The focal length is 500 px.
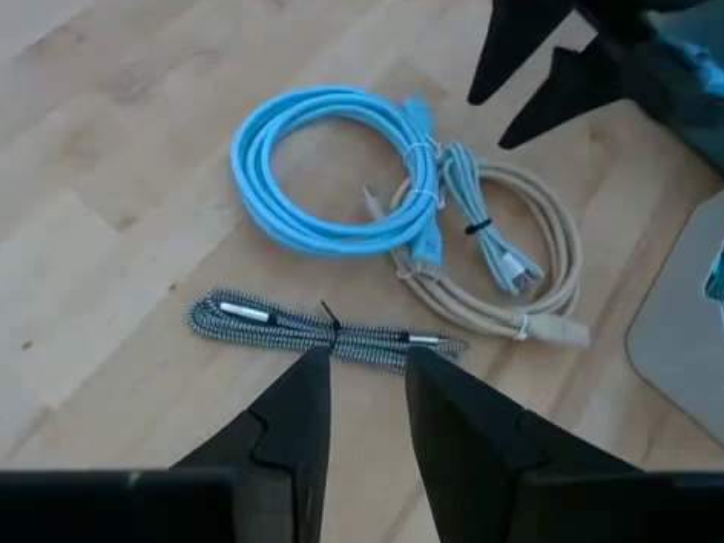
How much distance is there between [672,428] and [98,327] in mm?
381

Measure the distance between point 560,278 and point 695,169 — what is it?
0.652ft

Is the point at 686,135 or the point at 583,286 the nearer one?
the point at 583,286

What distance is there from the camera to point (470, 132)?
1.289 feet

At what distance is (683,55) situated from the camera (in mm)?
220

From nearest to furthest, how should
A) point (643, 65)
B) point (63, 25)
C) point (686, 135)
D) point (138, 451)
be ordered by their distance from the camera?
point (643, 65) → point (138, 451) → point (63, 25) → point (686, 135)

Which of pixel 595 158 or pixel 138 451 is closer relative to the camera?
pixel 138 451

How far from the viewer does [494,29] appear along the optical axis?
11.78 inches

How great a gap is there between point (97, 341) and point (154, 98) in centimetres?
16.8

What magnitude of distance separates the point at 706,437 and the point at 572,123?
254mm

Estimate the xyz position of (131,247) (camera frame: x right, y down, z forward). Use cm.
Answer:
(-14.1, -1.5, 29.2)

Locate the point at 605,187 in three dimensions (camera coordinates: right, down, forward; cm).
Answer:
(19.3, -6.7, 41.3)

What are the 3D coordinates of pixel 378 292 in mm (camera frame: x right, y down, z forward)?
(10, 14, 328)

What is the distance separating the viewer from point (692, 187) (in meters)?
0.440

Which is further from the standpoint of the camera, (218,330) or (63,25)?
(63,25)

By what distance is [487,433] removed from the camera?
0.069m

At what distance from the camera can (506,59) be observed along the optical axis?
0.313 m

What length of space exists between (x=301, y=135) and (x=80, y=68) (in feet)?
0.511

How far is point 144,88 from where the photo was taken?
1.079 ft

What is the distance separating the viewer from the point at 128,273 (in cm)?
28.7

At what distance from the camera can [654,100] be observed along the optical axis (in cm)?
21.9

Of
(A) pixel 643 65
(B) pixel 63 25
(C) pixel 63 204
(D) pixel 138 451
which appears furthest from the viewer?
(B) pixel 63 25

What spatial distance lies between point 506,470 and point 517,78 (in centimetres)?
42.3
